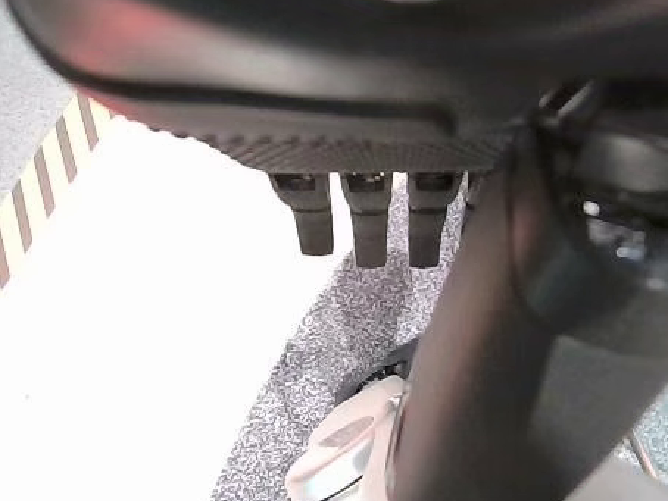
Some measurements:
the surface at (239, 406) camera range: 58.3 cm
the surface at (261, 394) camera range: 58.2 cm
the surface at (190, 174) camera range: 67.6 cm
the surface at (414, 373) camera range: 7.9 cm
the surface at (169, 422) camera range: 59.2 cm
